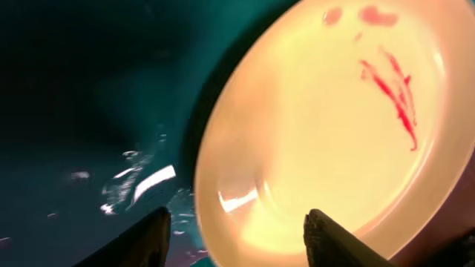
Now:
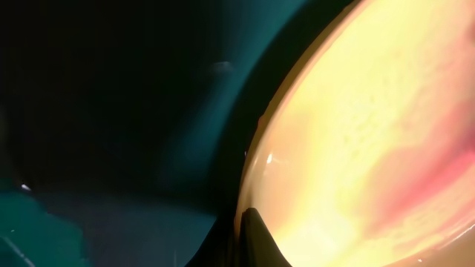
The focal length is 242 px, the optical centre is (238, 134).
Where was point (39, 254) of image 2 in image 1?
out of view
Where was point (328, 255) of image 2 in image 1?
out of view
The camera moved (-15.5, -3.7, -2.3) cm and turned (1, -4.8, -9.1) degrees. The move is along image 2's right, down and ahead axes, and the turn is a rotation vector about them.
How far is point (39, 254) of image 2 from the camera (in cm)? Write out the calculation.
Same point in image 1: out of view, so can't triangulate
Estimated depth: about 8.8 cm
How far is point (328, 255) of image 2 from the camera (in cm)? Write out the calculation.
Same point in image 1: out of view, so can't triangulate
Estimated depth: about 11.9 cm
